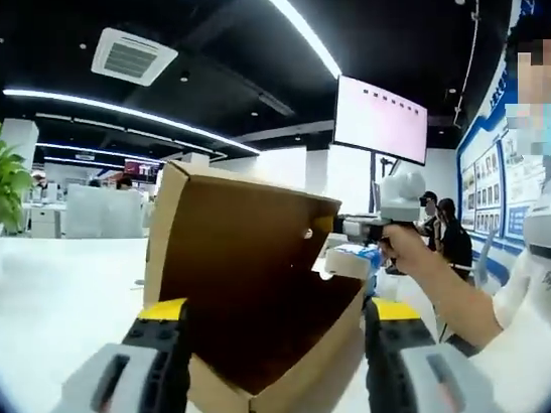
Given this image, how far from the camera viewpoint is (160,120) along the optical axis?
3593 millimetres

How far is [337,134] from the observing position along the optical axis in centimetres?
90.0

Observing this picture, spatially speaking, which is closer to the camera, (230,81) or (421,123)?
(421,123)

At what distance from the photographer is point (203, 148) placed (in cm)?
558.4

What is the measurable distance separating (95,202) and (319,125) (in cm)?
436.2

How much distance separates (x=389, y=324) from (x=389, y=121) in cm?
112.0

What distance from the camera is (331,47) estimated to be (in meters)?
1.898

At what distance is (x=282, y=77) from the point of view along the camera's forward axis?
274.7 cm

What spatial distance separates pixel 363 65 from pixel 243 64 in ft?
5.273

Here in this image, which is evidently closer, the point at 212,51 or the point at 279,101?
the point at 212,51

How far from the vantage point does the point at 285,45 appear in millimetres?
2042

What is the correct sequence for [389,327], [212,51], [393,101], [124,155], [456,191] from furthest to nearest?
1. [124,155]
2. [456,191]
3. [212,51]
4. [393,101]
5. [389,327]

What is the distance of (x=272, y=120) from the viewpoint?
4.298 m

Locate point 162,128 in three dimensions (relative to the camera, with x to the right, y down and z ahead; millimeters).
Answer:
(-2670, -1862, 4273)

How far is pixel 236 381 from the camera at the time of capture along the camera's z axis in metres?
0.179

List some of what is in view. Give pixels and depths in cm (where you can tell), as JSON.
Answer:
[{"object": "large screen", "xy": [379, 119], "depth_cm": 91.3}, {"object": "brown cardboard shoe box", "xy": [270, 389], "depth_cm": 9.9}, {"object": "white table", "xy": [57, 299]}]

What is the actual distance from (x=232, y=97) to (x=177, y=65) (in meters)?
1.214

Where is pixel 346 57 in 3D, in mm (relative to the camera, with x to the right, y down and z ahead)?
(871, -1841, 2043)
